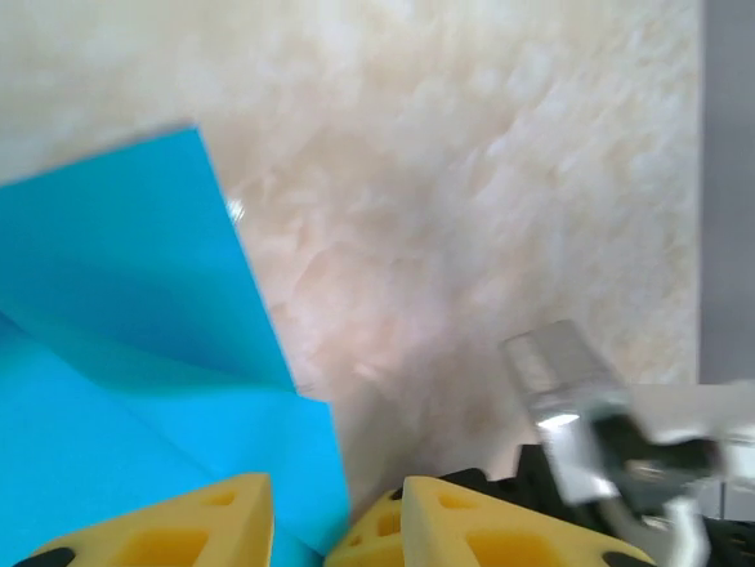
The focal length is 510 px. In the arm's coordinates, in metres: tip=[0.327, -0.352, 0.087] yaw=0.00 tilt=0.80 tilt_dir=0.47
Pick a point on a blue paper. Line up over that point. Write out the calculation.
Blue paper: pixel (108, 373)
Where the gripper would land: (168, 406)
Gap right in the picture ≈ -0.015 m
Gap up in the picture ≈ 0.012 m
Picture right, in the arm's axes = (cos(yaw), sin(yaw)) = (cos(0.00), sin(0.00)) = (1.000, 0.000)
Picture up, in the arm's axes = (-sin(yaw), cos(yaw)) = (0.000, 1.000)
Move = gap right * picture right + gap up * picture up = -0.015 * (1.000, 0.000) + 0.012 * (0.000, 1.000) = (-0.015, 0.012) m
New position = tip + move = (0.327, -0.352) + (-0.015, 0.012) = (0.312, -0.340) m
Length of the move = sqrt((-0.015)^2 + 0.012^2) = 0.019 m
Lined up before moving (within 0.02 m)? 0.019 < 0.02, so yes
